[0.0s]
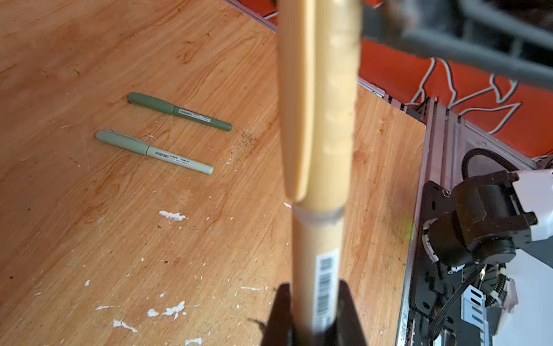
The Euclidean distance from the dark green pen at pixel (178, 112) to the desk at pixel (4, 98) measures 7.4 in.
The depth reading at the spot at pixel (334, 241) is 2.5 in.
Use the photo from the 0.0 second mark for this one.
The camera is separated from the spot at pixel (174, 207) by 14.9 in.
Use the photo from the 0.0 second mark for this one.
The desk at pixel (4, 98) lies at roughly 15.0 in from the camera.
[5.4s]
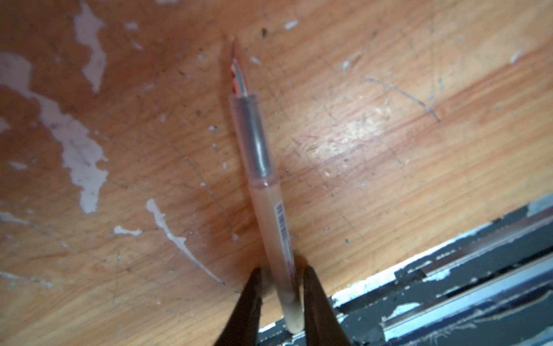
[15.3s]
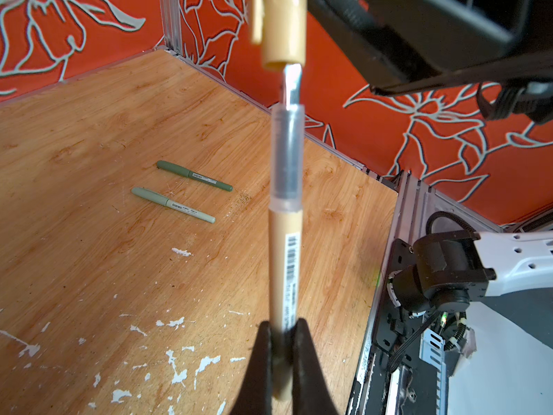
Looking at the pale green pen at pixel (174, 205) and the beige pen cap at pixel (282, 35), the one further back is the pale green pen.
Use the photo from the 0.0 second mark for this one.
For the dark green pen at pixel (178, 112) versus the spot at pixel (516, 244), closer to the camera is the spot at pixel (516, 244).
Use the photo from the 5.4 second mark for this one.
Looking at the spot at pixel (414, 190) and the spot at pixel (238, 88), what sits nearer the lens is the spot at pixel (238, 88).
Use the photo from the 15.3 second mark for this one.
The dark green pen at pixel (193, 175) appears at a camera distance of 16.6 in.
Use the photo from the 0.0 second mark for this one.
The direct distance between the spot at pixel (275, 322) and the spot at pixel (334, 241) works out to 1.2 in.
